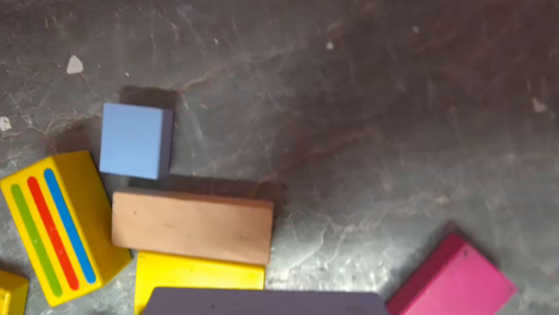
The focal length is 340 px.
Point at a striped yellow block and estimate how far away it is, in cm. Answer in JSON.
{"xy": [56, 199], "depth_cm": 14.6}
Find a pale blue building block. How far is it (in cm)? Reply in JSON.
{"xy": [137, 129], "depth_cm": 15.4}
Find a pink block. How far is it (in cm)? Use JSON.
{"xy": [454, 293], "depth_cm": 14.4}
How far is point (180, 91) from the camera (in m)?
0.17
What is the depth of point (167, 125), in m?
0.16
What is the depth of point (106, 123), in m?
0.15
